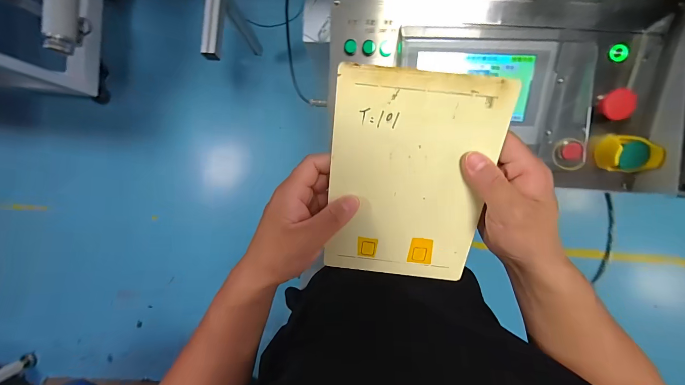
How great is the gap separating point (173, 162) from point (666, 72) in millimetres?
2040

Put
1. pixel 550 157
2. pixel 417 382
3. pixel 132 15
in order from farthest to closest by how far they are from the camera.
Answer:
pixel 132 15 → pixel 550 157 → pixel 417 382

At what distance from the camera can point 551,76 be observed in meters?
0.396

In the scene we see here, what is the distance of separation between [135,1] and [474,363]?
188.0 cm

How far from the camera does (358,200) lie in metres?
0.261

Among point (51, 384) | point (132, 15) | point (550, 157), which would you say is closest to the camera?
point (550, 157)

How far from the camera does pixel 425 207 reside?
0.878ft

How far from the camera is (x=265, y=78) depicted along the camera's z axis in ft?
4.504

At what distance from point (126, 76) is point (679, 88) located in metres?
1.932

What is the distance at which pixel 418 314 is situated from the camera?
39.5 centimetres

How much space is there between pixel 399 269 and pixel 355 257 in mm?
45

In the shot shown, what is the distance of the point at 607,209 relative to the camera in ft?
4.348

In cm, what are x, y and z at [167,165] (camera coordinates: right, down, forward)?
(-109.6, -17.0, 184.3)

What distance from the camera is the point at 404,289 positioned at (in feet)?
1.334

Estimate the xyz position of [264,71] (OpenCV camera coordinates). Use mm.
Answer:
(-358, -556, 1356)

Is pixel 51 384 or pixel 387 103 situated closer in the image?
pixel 387 103

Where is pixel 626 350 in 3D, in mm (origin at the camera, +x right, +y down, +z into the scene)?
(276, 154, 285)

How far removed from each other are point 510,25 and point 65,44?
1168 millimetres

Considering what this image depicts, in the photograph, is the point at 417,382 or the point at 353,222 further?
the point at 417,382

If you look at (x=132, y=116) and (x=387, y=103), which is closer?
(x=387, y=103)

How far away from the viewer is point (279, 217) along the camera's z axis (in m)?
0.243

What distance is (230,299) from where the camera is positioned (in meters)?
0.257

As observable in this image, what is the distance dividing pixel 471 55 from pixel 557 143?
0.584 feet
